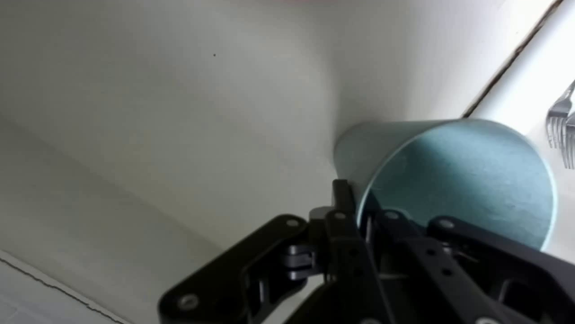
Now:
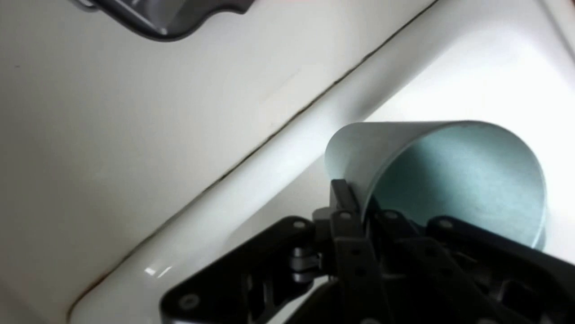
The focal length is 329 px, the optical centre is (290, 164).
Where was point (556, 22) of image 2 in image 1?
out of view
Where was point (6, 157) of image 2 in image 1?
[228, 154]
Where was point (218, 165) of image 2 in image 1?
[456, 101]
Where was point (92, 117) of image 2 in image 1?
[302, 86]
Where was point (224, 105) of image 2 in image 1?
[452, 23]
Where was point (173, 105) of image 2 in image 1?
[389, 42]
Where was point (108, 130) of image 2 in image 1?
[322, 95]
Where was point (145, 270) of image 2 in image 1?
hidden
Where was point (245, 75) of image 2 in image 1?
out of view
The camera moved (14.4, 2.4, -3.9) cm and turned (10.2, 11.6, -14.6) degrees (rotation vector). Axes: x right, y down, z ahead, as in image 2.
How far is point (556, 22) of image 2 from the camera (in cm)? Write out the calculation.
Same point in image 1: out of view, so can't triangulate
Estimated depth ≈ 33.8 cm
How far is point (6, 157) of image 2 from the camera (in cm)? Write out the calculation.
Same point in image 1: (228, 154)
Lens distortion: small
Corrected for the turn = (228, 154) rotated by (-10.2, -11.6, 14.6) degrees = (152, 188)
Shift in x = 152 − 6 = 146 px
Pixels from centre = 152 − 290 = -138 px
Depth = (focal length × move right − pixels from centre × move ahead) ÷ shift = (329 × 14.4 − (-138) × (-3.9)) ÷ 146 = (4737.6 − 538.2) ÷ 146 = 4199.4 ÷ 146 = 28.8 cm
